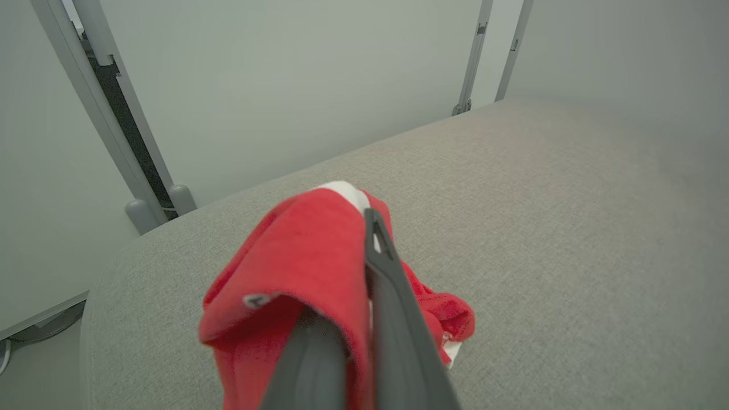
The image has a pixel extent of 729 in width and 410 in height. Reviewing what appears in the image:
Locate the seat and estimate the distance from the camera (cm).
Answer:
(569, 228), 30.9 cm

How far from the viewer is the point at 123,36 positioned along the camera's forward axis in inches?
16.36

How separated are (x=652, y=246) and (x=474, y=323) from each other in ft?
0.86

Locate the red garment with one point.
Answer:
(302, 267)

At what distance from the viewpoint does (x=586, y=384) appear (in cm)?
18.9

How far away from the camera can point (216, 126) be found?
58.0cm

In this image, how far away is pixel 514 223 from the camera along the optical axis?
0.31 meters

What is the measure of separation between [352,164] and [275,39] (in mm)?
346

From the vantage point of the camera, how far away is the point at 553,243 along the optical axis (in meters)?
0.29

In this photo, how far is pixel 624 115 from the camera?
0.71 meters

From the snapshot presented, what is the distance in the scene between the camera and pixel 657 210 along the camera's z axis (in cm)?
34.8

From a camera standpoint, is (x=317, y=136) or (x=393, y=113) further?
(x=393, y=113)

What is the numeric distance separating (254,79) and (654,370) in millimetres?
708

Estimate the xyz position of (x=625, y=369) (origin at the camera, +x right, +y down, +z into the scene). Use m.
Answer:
(0.199, 0.127, 0.197)

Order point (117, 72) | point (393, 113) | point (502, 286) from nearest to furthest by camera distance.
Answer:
point (502, 286) → point (117, 72) → point (393, 113)

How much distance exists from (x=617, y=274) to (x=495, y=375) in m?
0.18

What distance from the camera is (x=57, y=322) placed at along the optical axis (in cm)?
57.1

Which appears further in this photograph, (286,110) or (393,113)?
(393,113)

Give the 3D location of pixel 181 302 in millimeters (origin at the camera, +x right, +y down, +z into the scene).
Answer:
(-163, 90, 245)
